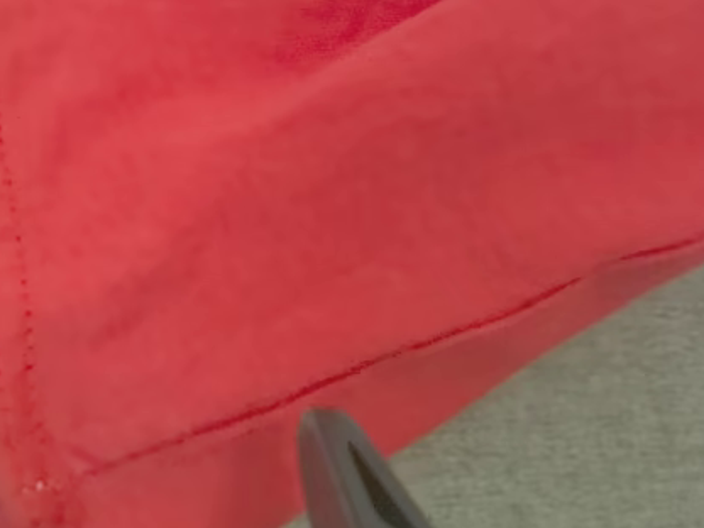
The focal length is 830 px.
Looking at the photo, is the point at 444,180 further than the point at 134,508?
Yes

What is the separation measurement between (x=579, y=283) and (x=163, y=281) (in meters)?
0.071

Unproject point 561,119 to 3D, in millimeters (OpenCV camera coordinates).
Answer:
(33, -23, 156)

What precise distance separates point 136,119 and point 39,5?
0.080 ft

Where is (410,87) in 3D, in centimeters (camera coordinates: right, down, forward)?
(0.8, -2.7, 14.3)

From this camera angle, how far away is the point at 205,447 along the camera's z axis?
0.113 metres

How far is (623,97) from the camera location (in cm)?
16.3

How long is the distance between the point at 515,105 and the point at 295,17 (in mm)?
39

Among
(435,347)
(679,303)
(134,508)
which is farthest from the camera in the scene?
(679,303)

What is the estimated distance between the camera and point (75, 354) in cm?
10.7

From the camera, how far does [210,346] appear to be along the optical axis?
117mm

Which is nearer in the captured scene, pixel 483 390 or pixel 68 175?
pixel 68 175

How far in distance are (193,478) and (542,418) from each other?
0.064 metres

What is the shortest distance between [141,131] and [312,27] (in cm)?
3.8

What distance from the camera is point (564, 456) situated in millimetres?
147

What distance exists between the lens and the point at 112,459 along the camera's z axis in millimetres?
105

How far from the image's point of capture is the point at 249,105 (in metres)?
0.137

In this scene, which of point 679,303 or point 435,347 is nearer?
point 435,347

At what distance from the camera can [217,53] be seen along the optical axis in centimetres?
14.1

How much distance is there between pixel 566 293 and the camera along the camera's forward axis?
0.490 ft

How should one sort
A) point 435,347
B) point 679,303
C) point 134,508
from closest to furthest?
point 134,508
point 435,347
point 679,303

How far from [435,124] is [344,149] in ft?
0.054

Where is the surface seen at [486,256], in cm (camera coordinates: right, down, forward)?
(2.0, -0.1, 14.4)
